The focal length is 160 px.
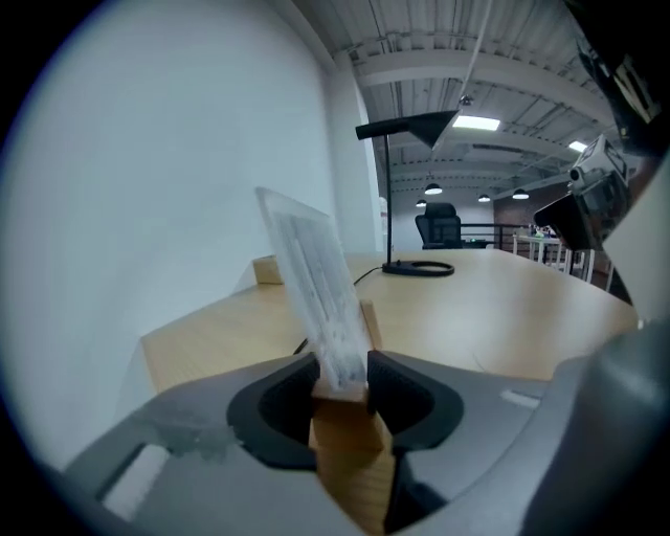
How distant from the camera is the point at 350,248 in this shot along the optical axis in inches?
50.28

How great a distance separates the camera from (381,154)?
10.320 ft

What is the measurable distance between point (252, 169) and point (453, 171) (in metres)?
4.810

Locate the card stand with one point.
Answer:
[314, 283]

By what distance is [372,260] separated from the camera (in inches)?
27.12

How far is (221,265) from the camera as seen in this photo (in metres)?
0.382

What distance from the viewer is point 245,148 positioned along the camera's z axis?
0.409 m

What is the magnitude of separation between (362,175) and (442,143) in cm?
307.5

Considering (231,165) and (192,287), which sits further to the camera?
(231,165)

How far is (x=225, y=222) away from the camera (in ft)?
1.271

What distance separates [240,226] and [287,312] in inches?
13.20

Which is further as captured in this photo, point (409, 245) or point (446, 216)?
point (409, 245)

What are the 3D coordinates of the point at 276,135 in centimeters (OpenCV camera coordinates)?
(-26.2, -57.7, 52.8)

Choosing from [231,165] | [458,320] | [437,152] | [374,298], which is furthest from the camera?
[437,152]

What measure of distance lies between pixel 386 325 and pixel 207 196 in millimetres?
511

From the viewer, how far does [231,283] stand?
41.5cm

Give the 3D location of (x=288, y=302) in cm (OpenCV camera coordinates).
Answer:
(-10.9, 6.9, 33.4)

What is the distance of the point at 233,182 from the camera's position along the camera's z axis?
0.395 metres
